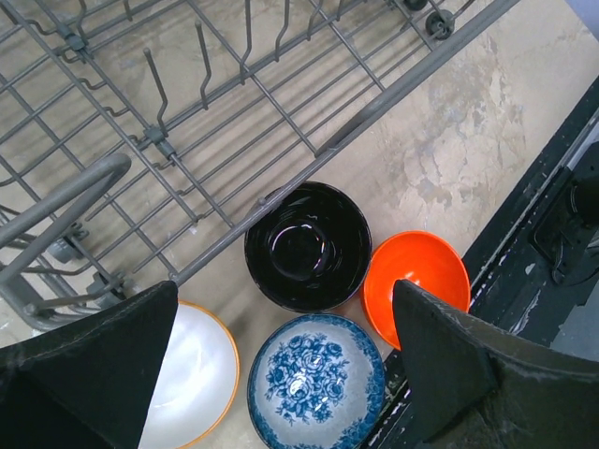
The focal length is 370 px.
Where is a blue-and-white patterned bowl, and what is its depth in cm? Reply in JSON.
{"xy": [316, 374], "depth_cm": 34.2}
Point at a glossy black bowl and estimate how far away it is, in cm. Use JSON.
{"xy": [309, 250], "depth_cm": 35.2}
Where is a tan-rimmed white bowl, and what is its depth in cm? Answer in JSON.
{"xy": [198, 378], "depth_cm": 30.7}
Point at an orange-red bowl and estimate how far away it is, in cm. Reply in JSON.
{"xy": [416, 256], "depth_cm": 36.0}
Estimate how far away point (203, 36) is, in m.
0.37
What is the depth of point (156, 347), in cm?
12.6
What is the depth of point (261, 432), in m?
0.28
